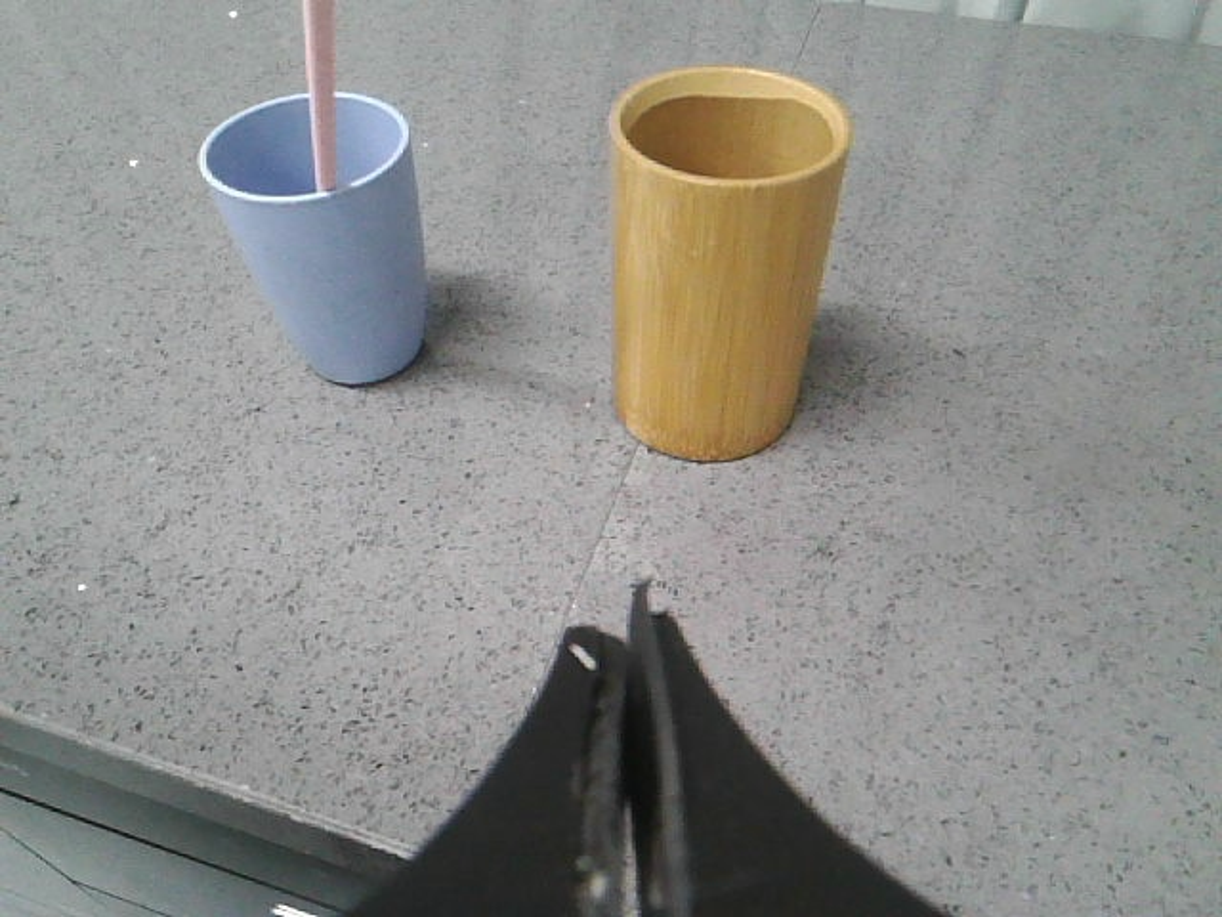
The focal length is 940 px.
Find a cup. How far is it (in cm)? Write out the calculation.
Pixel: (325, 239)
Opposite edges: (280, 98), (406, 363)
Size in the image = √((406 - 280)² + (363 - 98)²) = 293 px
Physical size ≈ 11.9 cm
Distance = focal length · physical size / size in the image = 940 · 11.9 / 293 = 38.2 cm
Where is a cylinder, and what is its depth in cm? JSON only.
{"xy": [728, 260], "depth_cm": 31.5}
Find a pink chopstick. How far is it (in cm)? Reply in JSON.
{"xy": [319, 86], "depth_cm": 29.5}
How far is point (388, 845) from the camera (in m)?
0.29
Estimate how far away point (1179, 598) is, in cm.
34.1
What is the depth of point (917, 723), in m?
0.31
